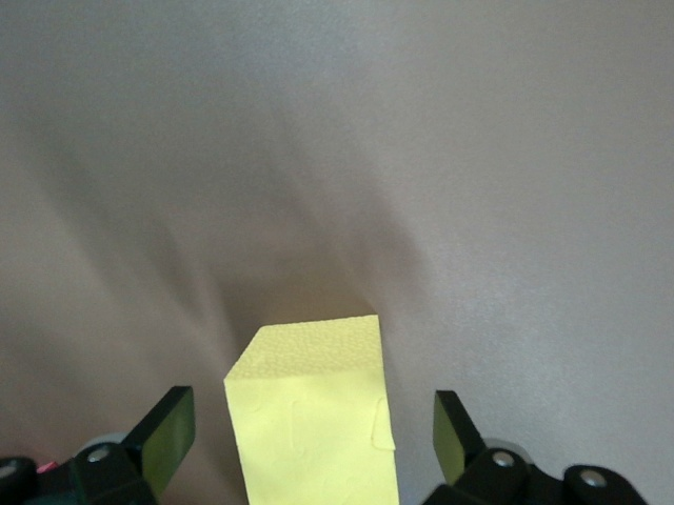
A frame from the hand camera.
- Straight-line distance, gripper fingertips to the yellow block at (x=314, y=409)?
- approx 0.6 inches
